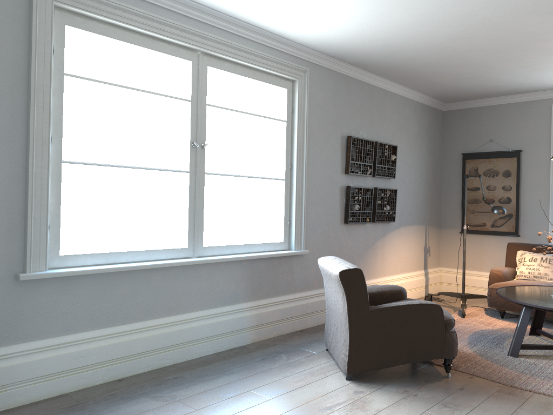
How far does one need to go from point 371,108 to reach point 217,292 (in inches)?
117

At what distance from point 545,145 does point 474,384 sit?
157 inches

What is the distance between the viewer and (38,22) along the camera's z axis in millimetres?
2866

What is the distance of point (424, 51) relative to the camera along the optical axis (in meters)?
4.66

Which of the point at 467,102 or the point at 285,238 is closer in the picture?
the point at 285,238

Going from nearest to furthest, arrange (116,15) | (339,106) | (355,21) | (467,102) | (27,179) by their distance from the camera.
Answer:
(27,179)
(116,15)
(355,21)
(339,106)
(467,102)

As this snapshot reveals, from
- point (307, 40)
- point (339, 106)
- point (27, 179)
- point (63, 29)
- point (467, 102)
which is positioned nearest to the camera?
point (27, 179)

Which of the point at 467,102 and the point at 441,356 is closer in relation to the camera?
the point at 441,356

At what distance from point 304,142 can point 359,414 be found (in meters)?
2.63

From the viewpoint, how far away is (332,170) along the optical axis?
5089 mm

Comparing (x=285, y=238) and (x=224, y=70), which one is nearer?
(x=224, y=70)

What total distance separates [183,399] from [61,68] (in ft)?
7.26

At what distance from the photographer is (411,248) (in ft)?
21.0

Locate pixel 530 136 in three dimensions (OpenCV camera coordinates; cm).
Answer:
(331, -88, 624)

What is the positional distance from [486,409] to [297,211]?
236cm

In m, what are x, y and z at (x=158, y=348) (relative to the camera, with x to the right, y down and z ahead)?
(-0.86, 1.06, 3.51)

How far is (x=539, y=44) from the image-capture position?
4.37 m

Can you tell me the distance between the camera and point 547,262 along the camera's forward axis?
5.35m

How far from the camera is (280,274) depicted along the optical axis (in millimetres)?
4514

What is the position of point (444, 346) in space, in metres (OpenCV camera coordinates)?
(1.18, 1.00, 3.38)

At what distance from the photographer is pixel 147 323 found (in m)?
3.46

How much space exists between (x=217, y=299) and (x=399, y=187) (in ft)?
10.4

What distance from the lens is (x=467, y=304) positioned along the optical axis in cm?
612
